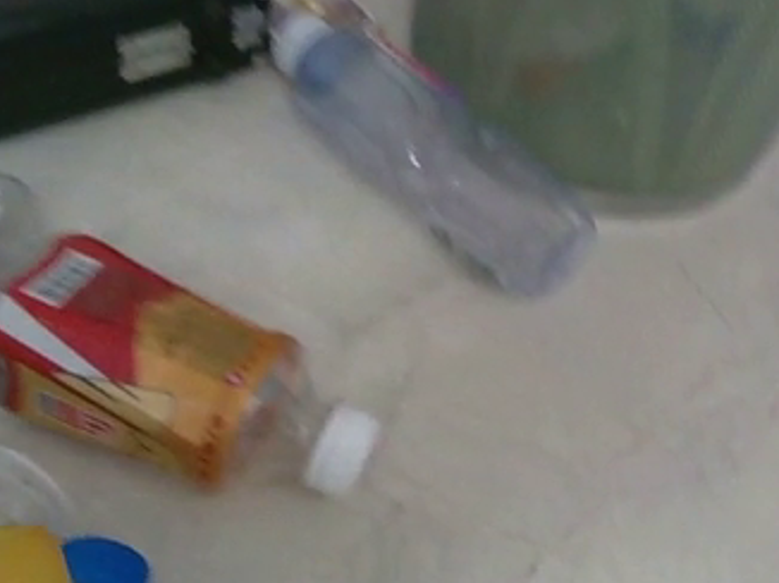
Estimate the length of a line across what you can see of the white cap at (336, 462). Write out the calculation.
Real span: about 3.0 cm
Opposite edges: (321, 493), (362, 412)
Apparent span = sqrt((362 - 321)^2 + (493 - 412)^2) = 91 px
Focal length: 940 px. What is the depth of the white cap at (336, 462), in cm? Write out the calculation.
Depth = focal length * real span / apparent span = 940 * 3.0 / 91 = 31.0 cm
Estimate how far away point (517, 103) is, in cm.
43.9
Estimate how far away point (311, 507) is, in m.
0.340
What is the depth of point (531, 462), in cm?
37.3
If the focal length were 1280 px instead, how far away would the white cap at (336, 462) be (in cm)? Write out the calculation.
Depth = focal length * real span / apparent span = 1280 * 3.0 / 91 = 42.2 cm
